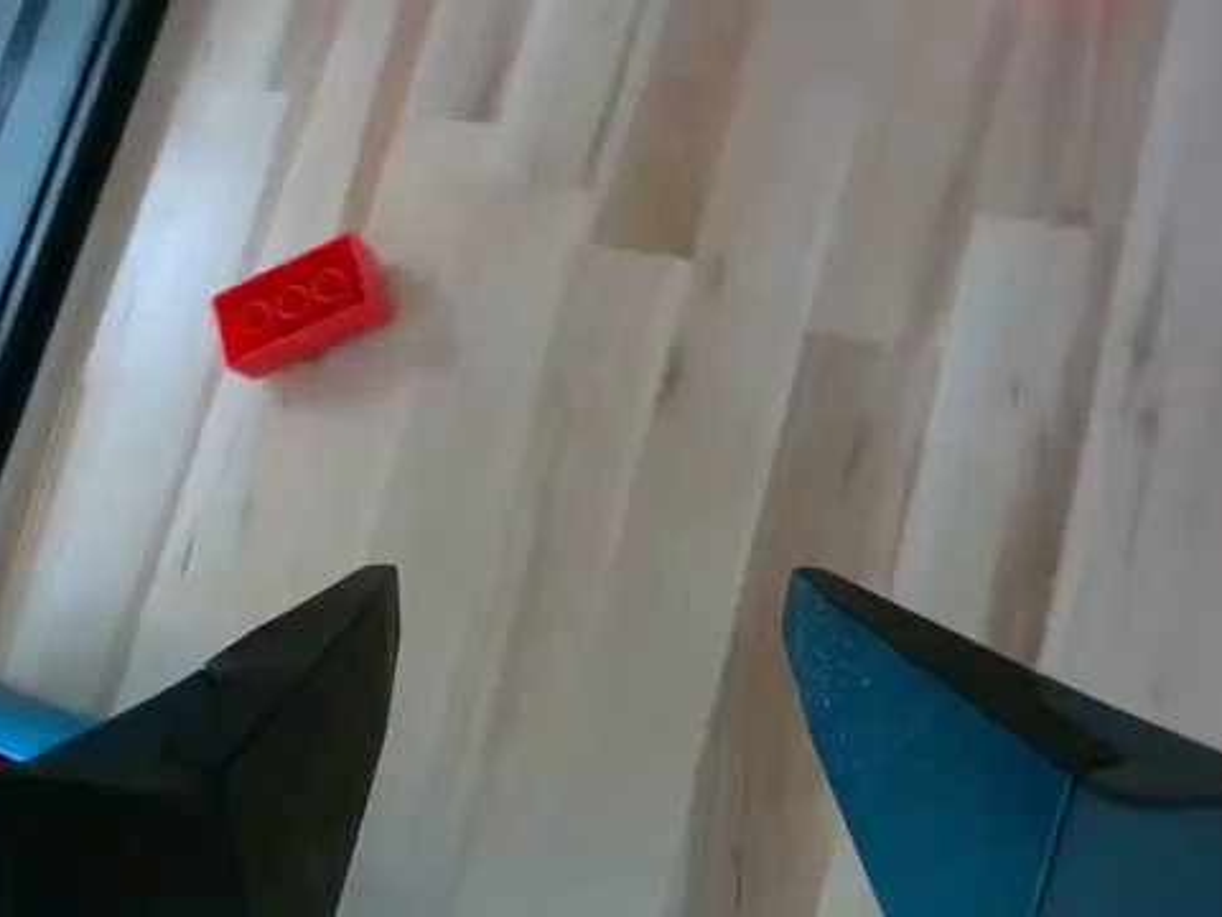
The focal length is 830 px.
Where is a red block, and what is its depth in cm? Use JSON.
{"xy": [309, 304], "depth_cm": 31.6}
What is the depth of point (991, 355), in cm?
26.3
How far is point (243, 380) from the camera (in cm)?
33.9
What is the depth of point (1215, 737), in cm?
22.8
